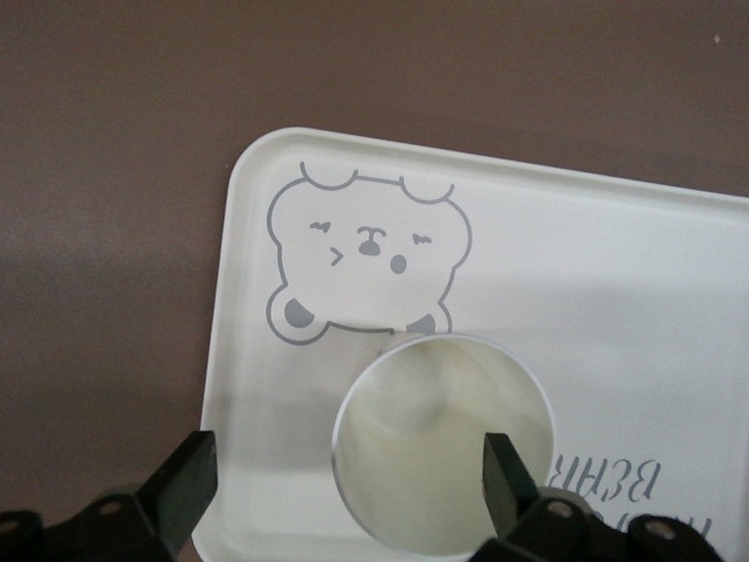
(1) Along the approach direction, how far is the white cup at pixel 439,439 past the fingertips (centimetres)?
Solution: 5.2
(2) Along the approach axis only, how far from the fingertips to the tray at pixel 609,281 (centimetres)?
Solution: 8.5
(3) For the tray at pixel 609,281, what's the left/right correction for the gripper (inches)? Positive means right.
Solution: +5.3
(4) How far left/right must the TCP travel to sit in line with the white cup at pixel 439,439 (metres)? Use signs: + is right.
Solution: +0.040
